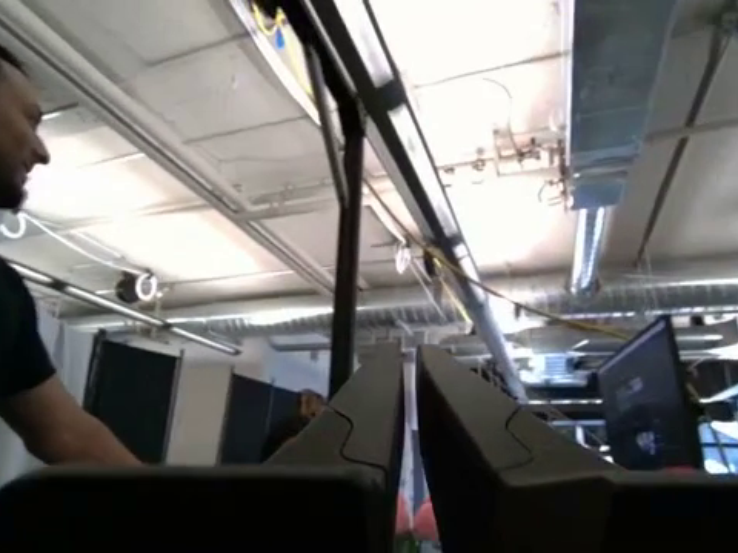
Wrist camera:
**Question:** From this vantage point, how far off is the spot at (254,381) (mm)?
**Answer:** Depth: 3482 millimeters.

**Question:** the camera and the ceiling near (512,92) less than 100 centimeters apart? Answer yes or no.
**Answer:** No.

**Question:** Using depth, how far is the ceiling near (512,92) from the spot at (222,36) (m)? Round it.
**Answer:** They're about 1.58 meters apart.

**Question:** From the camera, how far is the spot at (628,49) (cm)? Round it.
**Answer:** Estimated at 208 centimeters.

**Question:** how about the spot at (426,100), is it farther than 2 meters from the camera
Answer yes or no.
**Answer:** Yes.

